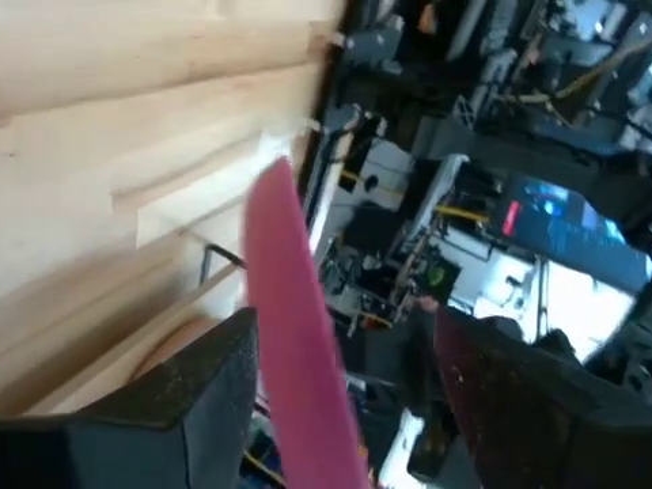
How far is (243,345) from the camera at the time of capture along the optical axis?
0.284 ft

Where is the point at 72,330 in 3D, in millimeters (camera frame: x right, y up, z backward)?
(-197, -67, -332)

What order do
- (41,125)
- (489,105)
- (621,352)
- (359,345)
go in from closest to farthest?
(41,125)
(359,345)
(621,352)
(489,105)

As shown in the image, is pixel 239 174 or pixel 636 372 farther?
pixel 239 174

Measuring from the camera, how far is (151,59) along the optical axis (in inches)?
11.04

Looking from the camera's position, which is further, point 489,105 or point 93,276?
point 489,105

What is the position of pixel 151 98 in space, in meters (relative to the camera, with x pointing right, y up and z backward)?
(-0.120, 0.100, -0.296)

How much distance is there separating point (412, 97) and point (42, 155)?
1.295 feet

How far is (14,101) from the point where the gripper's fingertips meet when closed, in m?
0.215

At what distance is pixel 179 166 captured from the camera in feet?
1.183

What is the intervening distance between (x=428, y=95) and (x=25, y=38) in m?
0.404

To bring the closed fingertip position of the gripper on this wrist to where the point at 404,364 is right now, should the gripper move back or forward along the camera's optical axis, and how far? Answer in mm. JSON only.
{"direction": "forward", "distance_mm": 198}

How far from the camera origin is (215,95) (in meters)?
0.357

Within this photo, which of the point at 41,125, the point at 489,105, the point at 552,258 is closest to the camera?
the point at 41,125

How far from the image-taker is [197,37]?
0.309m

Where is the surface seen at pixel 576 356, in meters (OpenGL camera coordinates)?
(0.201, -0.090, -0.357)

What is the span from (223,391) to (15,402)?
12.98 inches

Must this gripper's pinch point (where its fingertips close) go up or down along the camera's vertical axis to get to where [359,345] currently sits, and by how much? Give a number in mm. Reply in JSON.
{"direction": "down", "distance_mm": 52}

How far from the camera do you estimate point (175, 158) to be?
35.0 centimetres

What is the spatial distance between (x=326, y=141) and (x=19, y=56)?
41.1 centimetres

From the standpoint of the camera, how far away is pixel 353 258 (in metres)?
3.897

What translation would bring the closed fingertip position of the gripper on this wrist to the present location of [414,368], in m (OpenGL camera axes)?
(0.054, -0.067, -0.197)

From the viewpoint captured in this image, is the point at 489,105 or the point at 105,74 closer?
the point at 105,74

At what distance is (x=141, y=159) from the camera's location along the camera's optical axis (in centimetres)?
31.5

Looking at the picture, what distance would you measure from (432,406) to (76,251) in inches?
10.80

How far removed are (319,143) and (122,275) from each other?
31.8 centimetres

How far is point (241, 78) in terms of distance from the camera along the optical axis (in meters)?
0.379
